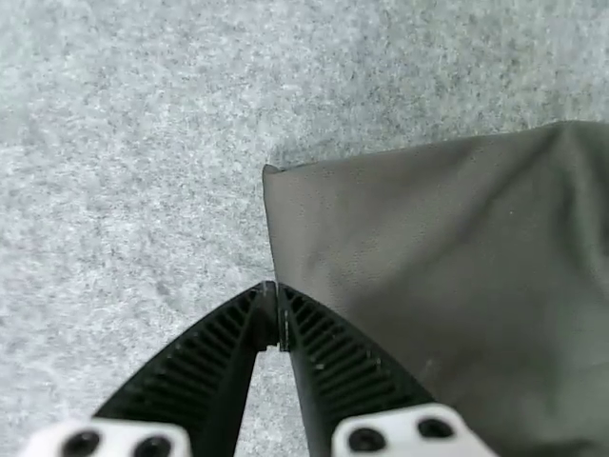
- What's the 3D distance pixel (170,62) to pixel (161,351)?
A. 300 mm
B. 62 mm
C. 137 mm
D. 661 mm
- C.
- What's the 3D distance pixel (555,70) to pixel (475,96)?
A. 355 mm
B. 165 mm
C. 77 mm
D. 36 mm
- D.
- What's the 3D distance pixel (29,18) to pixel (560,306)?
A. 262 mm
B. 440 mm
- A.
